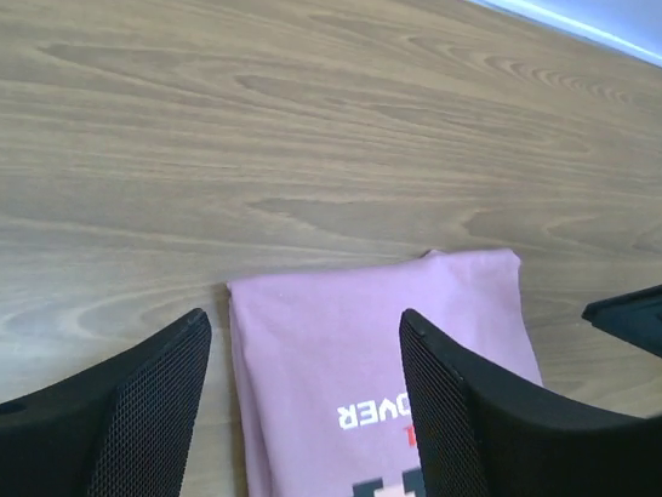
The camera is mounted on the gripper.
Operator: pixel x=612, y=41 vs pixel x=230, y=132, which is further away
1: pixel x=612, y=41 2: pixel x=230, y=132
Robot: 1
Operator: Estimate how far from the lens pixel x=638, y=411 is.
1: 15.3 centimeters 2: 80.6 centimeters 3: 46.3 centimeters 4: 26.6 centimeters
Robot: 3
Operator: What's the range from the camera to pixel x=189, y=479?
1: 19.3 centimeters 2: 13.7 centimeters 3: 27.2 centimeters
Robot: 3
